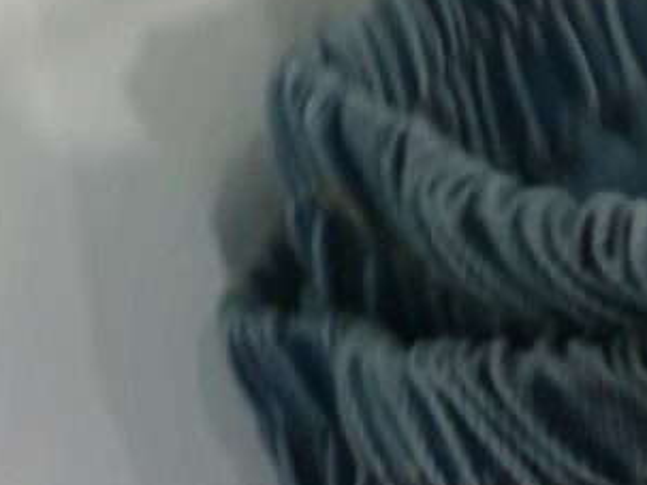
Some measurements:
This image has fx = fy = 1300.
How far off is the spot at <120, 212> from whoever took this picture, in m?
0.214 meters.
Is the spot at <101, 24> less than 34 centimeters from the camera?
Yep.
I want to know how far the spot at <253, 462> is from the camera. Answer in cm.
22.8 centimeters.
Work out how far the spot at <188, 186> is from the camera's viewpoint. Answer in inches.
8.6 inches.
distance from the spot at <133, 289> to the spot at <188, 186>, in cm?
1.9 centimeters.
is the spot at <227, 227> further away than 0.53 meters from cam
Nope.
